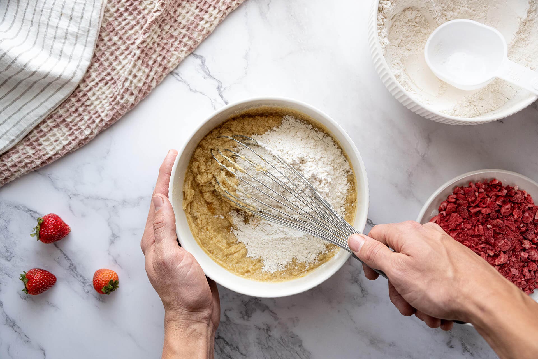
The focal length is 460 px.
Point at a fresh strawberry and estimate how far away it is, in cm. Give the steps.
Pixel: (50, 229)
Edges: (30, 234), (69, 226)
Apparent size = sqrt((69 - 30)^2 + (234 - 226)^2) = 40 px
Real size ≈ 4.3 cm
Distance from the camera = focal length * real size / apparent size = 460 * 4.3 / 40 = 49.5 cm
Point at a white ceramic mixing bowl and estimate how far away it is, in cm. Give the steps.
Pixel: (217, 268)
Edges: (233, 289), (299, 102)
Apparent size = sqrt((299 - 233)^2 + (289 - 102)^2) = 198 px
Real size ≈ 19.8 cm
Distance from the camera = focal length * real size / apparent size = 460 * 19.8 / 198 = 46.0 cm
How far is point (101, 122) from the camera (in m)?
0.503
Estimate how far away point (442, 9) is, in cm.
49.1
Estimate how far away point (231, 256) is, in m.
0.475
